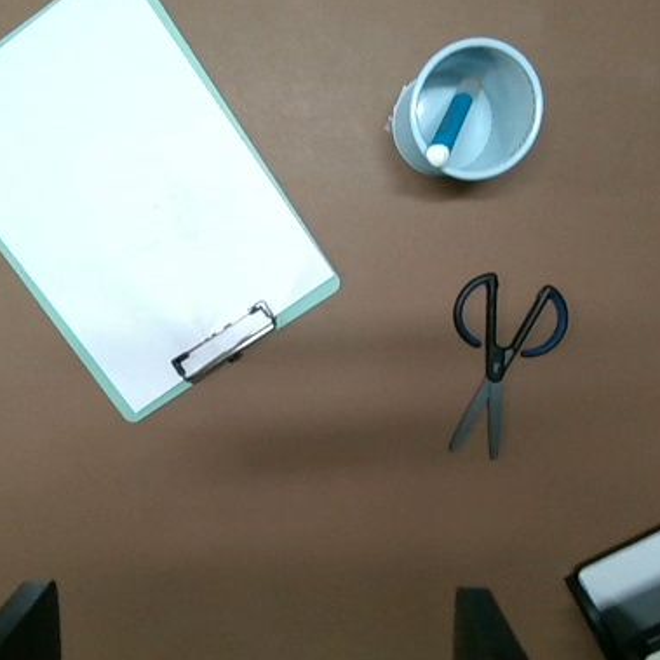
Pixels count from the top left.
Question: fingertips—the light-blue cup at <498, 133> distance? Report lengths in centimetres. Roughly is fine.
Answer: 45

Question: left shift needed to align gripper with the blue marker at <444, 138>? (Y/N)
Answer: N

Question: Please estimate how far the blue marker at <444, 138> lies ahead of the gripper tips along its pointing axis. Report lengths in centimetres. Roughly is fine.
Answer: 31

